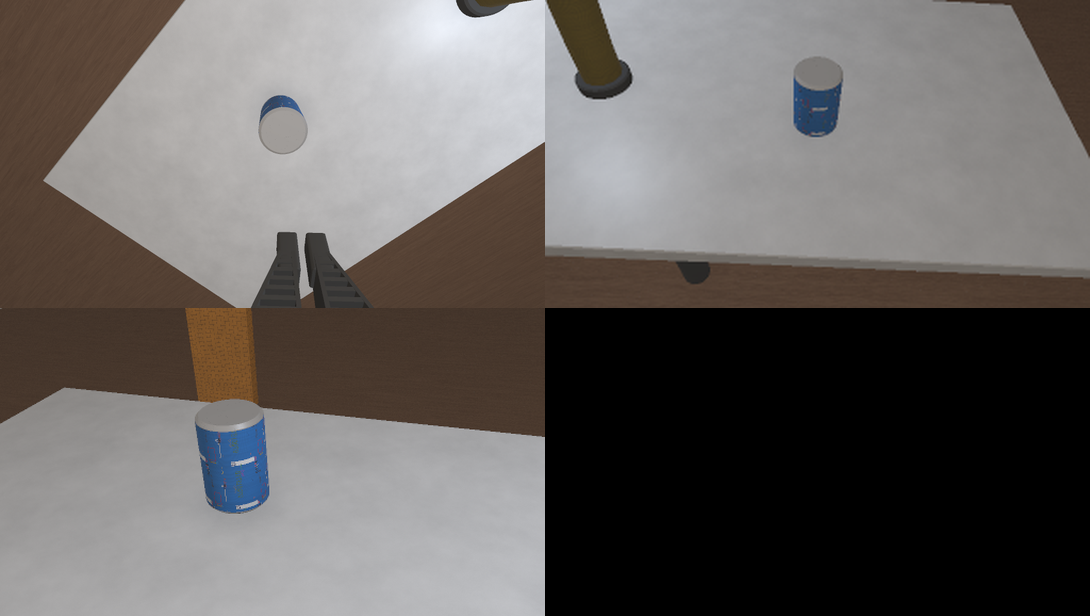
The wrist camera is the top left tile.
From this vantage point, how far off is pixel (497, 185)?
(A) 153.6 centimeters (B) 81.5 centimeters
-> A
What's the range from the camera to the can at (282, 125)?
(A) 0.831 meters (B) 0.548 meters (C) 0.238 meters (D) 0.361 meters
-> D
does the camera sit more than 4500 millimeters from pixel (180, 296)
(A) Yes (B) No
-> B
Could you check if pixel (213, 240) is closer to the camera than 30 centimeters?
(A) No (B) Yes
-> A
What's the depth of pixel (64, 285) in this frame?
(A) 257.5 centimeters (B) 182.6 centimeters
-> B
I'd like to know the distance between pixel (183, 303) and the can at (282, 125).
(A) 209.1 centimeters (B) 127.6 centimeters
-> A
